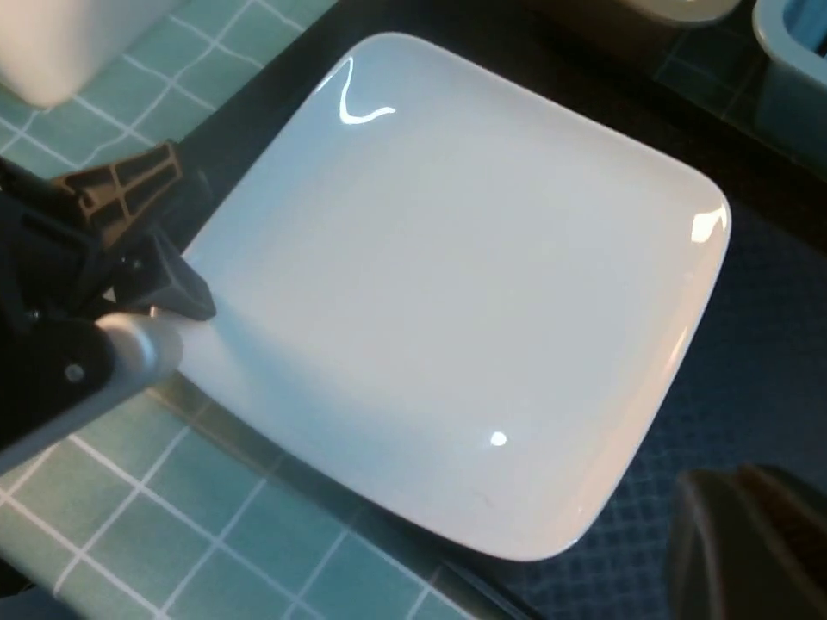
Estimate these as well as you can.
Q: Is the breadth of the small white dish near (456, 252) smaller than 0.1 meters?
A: no
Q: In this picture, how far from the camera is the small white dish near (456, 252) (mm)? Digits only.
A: 418
